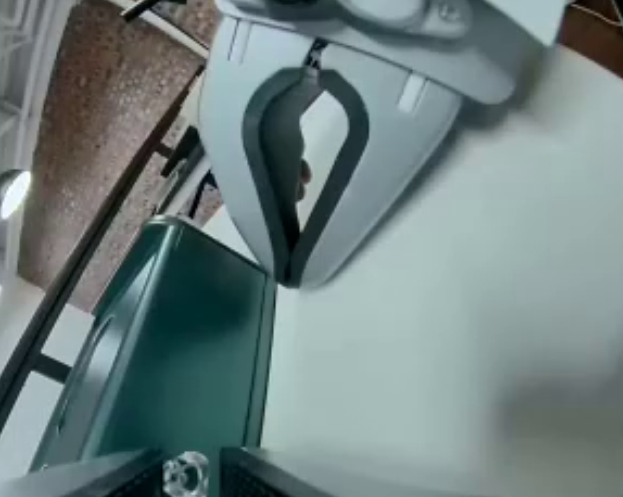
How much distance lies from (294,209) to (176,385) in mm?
98

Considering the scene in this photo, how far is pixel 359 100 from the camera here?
12.2cm

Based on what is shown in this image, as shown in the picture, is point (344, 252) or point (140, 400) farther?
point (344, 252)

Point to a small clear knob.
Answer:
[183,482]

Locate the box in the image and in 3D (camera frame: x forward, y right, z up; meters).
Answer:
(179,359), at (0.123, -0.053, -0.046)

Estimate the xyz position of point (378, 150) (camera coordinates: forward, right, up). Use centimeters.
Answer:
(12.4, 2.5, 3.4)

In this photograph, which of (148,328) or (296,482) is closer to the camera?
(296,482)

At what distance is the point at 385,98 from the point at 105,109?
11.531 feet

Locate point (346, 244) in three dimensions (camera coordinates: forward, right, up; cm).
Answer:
(14.5, 1.4, 0.2)

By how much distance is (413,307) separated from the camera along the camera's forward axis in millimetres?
121

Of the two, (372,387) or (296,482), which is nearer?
(296,482)

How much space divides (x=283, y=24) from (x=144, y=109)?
3365mm

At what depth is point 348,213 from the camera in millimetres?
137

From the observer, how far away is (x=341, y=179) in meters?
0.136

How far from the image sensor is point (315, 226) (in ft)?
0.480

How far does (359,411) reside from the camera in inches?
4.42

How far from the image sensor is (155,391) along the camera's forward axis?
4.25 inches

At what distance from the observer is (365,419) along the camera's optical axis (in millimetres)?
108

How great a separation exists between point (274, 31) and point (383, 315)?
0.111m
